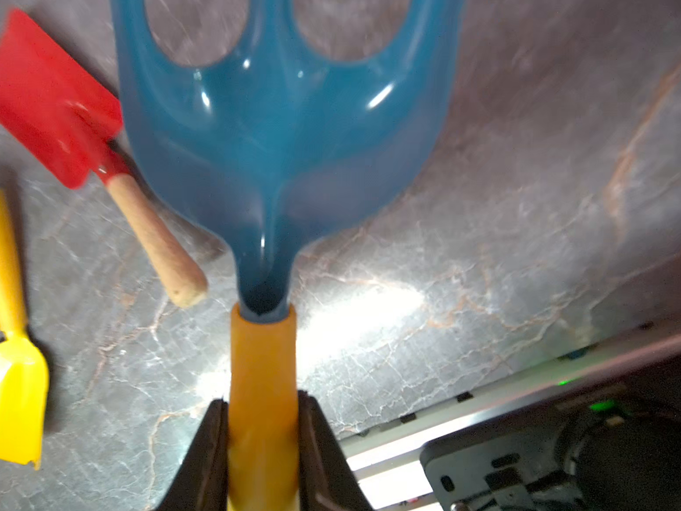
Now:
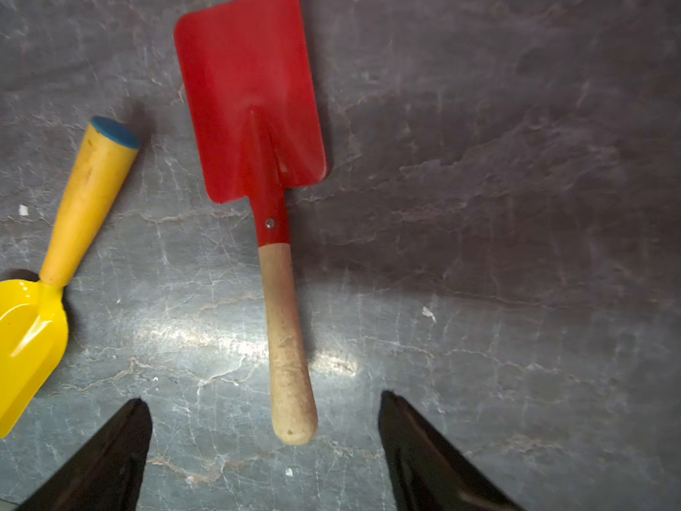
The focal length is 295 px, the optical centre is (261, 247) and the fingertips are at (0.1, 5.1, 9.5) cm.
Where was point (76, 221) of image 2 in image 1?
out of view
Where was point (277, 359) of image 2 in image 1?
[150, 250]
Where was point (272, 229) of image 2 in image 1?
[107, 171]
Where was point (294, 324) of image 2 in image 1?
[151, 221]
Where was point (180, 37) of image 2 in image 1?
out of view
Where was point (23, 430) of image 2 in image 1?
[66, 465]
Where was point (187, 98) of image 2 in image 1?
[9, 131]
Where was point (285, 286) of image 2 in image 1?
[133, 201]
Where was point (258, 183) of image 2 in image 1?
[86, 150]
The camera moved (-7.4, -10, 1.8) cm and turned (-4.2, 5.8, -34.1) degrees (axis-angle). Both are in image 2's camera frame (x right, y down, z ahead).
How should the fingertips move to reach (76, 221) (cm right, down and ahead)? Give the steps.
Match in image 1: out of view, so can't triangulate
Estimated depth ≈ 16.4 cm
Right of the camera = (x − centre x) × depth ÷ focal length = (76 − 261) × 16.4 ÷ 295 = -10.3 cm
Down from the camera = (y − centre y) × depth ÷ focal length = (221 − 247) × 16.4 ÷ 295 = -1.4 cm
From the fingertips = (right, down, depth) − fingertips = (-10.3, -1.4, 16.4) − (0.1, 5.1, 9.5) = (-10.4, -6.5, 6.9) cm
If I closed now, would that point be between the fingertips? no
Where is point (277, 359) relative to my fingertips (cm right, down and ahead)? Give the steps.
Match in image 1: (150, 250)
Lens distortion: small
Without the rotation = (150, 250) rotated by (4.2, -5.8, 34.1) degrees = (140, 154)
Parallax in y = 154 − 359 = -205 px
Pixels from centre = 154 − 247 = -93 px
Depth = (focal length × move down − pixels from centre × move ahead) ÷ parallax = (295 × (-10) − (-93) × 1.8) ÷ (-205) = (-2950 − (-167.4)) ÷ (-205) = -2782.6 ÷ (-205) = 13.6 cm
Right of the camera ≈ 0.8 cm
Down from the camera ≈ 4.8 cm
From the fingertips = (right, down, depth) − fingertips = (0.8, 4.8, 13.6) − (0.1, 5.1, 9.5) = (0.7, -0.3, 4.1) cm
If I closed now, would that point be between the fingertips? no
